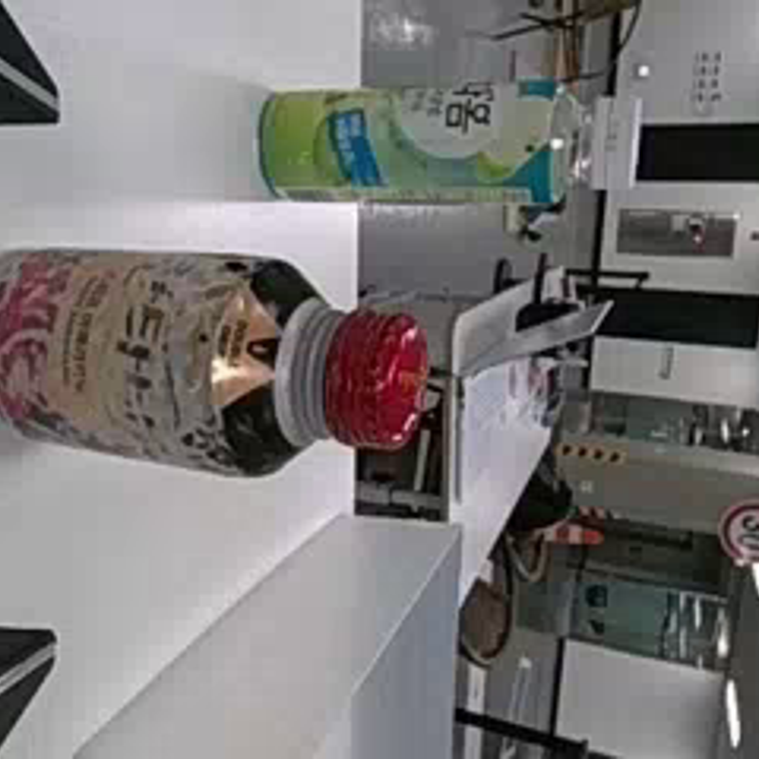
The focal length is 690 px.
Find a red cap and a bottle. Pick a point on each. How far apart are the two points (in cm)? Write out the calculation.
Red cap: at (377, 368), depth ~ 17.3 cm
Bottle: at (178, 358), depth ~ 17.2 cm
Gap across the image ~ 5.0 cm
Depth gap = 17.3 - 17.2 = 0.1 cm
Straight-line distance = sqrt(gap across the image**2 + depth gap**2) = sqrt(5.0**2 + 0.1**2) = 5.0 cm
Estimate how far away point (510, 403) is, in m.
1.58
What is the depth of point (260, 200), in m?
0.35
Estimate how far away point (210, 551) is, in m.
0.34
